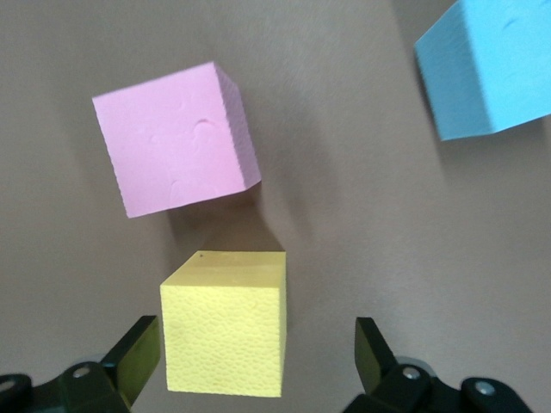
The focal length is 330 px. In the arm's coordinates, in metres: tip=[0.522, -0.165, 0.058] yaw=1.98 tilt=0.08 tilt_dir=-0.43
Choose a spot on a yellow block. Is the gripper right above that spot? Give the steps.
Yellow block: at (225, 314)
Spot straight below the gripper: (258, 333)
Error right in the picture ≈ -0.016 m
Error up in the picture ≈ 0.009 m
Picture right, in the arm's axes = (cos(yaw), sin(yaw)) = (cos(1.98), sin(1.98)) = (-0.398, 0.917)
Picture up, in the arm's axes = (-sin(yaw), cos(yaw)) = (-0.917, -0.398)
Move = error right × picture right + error up × picture up = -0.016 × (-0.398, 0.917) + 0.009 × (-0.917, -0.398) = (-0.002, -0.018) m
Target = tip + move = (0.522, -0.165) + (-0.002, -0.018) = (0.520, -0.183) m
Length of the move = √((-0.002)² + (-0.018)²) = 0.018 m
Lined up (within 0.02 m)? 0.018 < 0.02, so yes
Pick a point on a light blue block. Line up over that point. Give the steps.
Light blue block: at (485, 55)
Spot straight below the gripper: (258, 333)
Error right in the picture ≈ 0.103 m
Error up in the picture ≈ 0.129 m
Picture right, in the arm's axes = (cos(yaw), sin(yaw)) = (cos(1.98), sin(1.98)) = (-0.398, 0.917)
Picture up, in the arm's axes = (-sin(yaw), cos(yaw)) = (-0.917, -0.398)
Move = error right × picture right + error up × picture up = 0.103 × (-0.398, 0.917) + 0.129 × (-0.917, -0.398) = (-0.159, 0.043) m
Target = tip + move = (0.522, -0.165) + (-0.159, 0.043) = (0.363, -0.122) m
Length of the move = √((-0.159)² + 0.043²) = 0.165 m
Lined up before moving (within 0.02 m)? 0.165 ≥ 0.02, so no
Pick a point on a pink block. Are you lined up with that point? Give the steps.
Pink block: at (175, 129)
Spot straight below the gripper: (258, 333)
Error right in the picture ≈ -0.036 m
Error up in the picture ≈ 0.101 m
Picture right, in the arm's axes = (cos(yaw), sin(yaw)) = (cos(1.98), sin(1.98)) = (-0.398, 0.917)
Picture up, in the arm's axes = (-sin(yaw), cos(yaw)) = (-0.917, -0.398)
Move = error right × picture right + error up × picture up = -0.036 × (-0.398, 0.917) + 0.101 × (-0.917, -0.398) = (-0.078, -0.073) m
Target = tip + move = (0.522, -0.165) + (-0.078, -0.073) = (0.444, -0.238) m
Length of the move = √((-0.078)² + (-0.073)²) = 0.107 m
Lined up (within 0.02 m)? 0.107 ≥ 0.02, so no
